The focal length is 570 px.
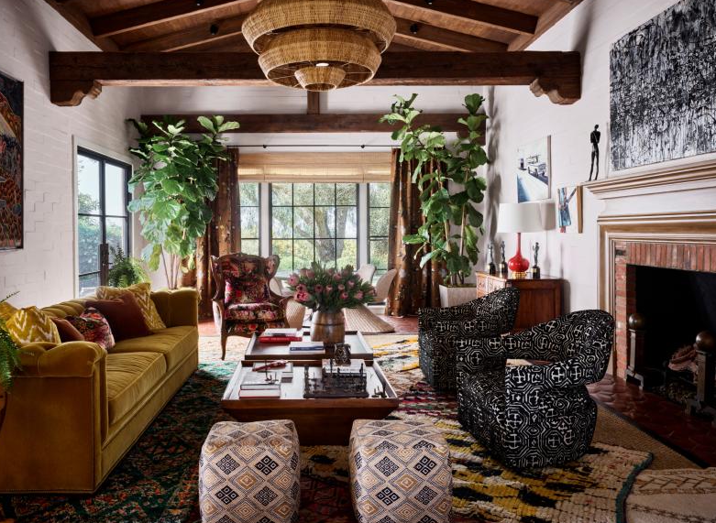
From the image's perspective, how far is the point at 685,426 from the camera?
139 inches

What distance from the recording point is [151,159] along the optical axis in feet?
21.5

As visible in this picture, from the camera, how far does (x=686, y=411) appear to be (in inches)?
148

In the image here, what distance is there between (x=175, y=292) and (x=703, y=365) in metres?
3.89

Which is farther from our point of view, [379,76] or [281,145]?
[281,145]

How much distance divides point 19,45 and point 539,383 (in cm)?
426

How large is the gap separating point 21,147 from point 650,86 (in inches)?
178

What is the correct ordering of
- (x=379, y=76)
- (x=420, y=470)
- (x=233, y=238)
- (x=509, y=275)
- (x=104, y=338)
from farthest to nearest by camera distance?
(x=233, y=238), (x=509, y=275), (x=379, y=76), (x=104, y=338), (x=420, y=470)

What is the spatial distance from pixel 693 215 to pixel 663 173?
1.02 feet

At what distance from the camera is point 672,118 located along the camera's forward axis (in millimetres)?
3773

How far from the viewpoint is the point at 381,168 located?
7989mm

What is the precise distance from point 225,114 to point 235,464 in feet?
19.9

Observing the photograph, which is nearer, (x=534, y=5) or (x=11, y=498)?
(x=11, y=498)

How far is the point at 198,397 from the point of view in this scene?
4.02 metres

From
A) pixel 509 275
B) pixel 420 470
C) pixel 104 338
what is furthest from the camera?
pixel 509 275

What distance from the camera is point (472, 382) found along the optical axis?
3175 mm

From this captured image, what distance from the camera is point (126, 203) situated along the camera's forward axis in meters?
6.77

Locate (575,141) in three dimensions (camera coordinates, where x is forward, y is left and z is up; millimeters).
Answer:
(5122, -1934, 1076)

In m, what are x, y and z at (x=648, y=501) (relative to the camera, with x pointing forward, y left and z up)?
(2.54, -1.24, -1.03)

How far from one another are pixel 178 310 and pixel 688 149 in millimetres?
3937

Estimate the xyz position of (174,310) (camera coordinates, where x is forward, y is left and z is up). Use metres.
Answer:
(4.75, 1.56, -0.42)

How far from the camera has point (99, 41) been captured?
5473mm

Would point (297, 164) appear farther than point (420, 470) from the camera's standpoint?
Yes
